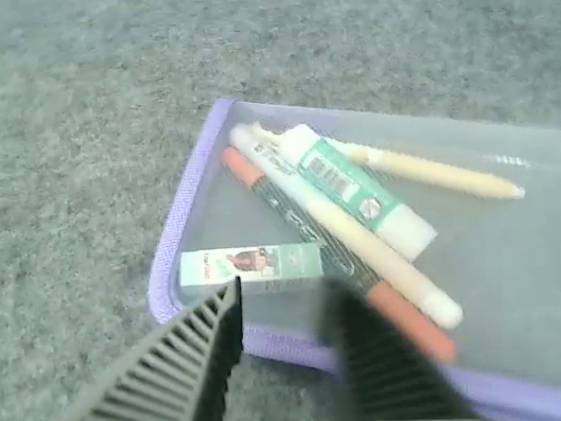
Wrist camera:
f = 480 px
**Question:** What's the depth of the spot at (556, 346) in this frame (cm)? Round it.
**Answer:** 20 cm.

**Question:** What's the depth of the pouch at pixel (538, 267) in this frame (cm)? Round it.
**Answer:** 22 cm.

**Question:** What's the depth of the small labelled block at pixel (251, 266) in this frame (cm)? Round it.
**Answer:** 22 cm.

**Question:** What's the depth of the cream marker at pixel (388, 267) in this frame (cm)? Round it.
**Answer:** 21 cm.

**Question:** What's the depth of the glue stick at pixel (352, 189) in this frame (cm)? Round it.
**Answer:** 22 cm.

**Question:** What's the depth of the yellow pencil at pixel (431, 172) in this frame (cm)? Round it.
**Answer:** 24 cm.

